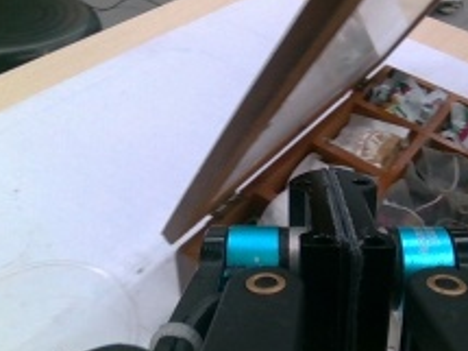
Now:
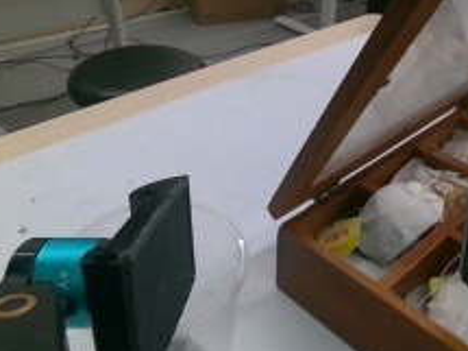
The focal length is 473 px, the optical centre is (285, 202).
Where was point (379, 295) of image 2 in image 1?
hidden
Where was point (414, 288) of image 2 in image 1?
hidden
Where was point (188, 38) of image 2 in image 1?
out of view
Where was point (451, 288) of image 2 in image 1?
hidden
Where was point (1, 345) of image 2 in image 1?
on the gripper
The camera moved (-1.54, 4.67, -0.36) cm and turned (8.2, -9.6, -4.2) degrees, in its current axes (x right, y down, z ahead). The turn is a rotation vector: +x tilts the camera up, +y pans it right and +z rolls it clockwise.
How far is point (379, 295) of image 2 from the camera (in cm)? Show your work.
In image 1: hidden, so can't triangulate
Estimated depth ≈ 22.1 cm
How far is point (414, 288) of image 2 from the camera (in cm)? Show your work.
In image 1: hidden, so can't triangulate
Estimated depth ≈ 25.0 cm
